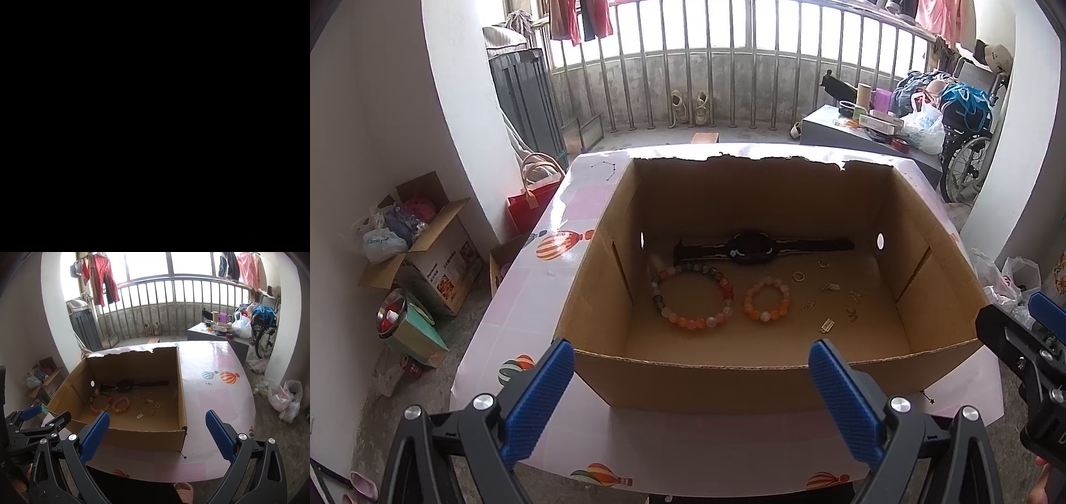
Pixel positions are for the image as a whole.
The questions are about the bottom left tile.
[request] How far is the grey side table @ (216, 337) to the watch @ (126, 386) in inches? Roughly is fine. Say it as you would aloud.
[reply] thirty-two inches
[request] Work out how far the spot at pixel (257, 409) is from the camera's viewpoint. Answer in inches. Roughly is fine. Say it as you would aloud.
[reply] thirty inches
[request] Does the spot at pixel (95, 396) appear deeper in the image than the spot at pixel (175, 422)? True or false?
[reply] true
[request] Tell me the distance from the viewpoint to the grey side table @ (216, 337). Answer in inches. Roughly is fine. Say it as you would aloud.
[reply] thirty-three inches
